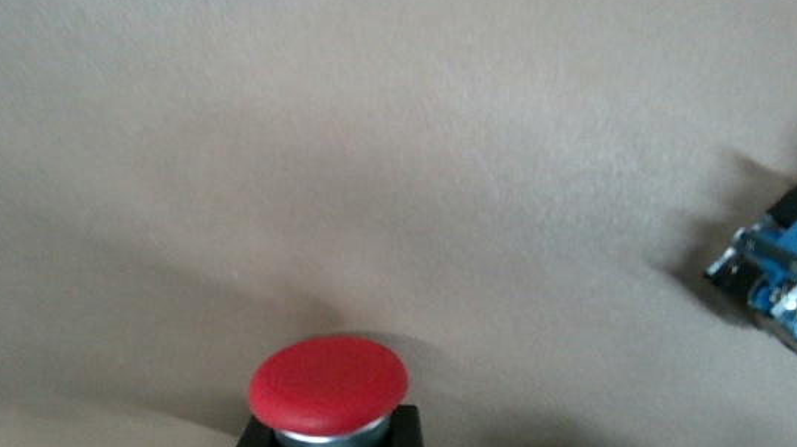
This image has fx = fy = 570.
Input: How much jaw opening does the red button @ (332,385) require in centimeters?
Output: 4.0 cm
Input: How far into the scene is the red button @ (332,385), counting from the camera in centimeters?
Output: 14.3 cm
